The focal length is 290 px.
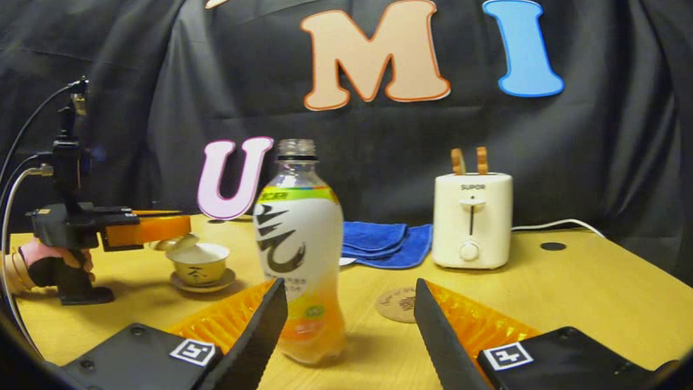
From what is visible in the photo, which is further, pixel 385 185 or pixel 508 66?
pixel 385 185

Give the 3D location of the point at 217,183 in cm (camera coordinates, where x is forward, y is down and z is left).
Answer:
(92.0, -3.7, 46.0)

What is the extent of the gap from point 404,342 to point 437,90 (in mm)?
618

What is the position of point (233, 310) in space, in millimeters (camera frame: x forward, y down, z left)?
(111, 62, 52)

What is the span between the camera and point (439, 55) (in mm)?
589

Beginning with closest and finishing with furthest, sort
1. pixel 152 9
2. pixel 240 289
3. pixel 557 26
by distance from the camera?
pixel 240 289 < pixel 557 26 < pixel 152 9

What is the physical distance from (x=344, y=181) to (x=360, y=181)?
0.165 ft

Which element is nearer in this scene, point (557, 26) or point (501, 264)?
point (501, 264)

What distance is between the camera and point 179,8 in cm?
88.2

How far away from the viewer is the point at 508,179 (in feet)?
1.208

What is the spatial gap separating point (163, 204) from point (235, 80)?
0.639 m

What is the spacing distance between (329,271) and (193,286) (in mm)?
252

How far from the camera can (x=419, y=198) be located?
71.7 cm

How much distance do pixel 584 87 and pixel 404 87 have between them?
1.599 ft

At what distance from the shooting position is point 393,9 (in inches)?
22.93

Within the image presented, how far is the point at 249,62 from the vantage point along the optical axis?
2.687 feet

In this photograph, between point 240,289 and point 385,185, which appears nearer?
point 240,289

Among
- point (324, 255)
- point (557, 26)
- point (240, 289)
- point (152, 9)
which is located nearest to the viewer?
point (324, 255)

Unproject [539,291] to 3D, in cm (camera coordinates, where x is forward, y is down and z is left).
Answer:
(29.7, 16.2, -26.0)

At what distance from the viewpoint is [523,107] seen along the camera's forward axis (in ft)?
1.803

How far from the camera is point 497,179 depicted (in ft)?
1.215

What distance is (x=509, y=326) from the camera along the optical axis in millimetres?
92

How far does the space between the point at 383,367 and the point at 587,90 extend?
2.546 feet
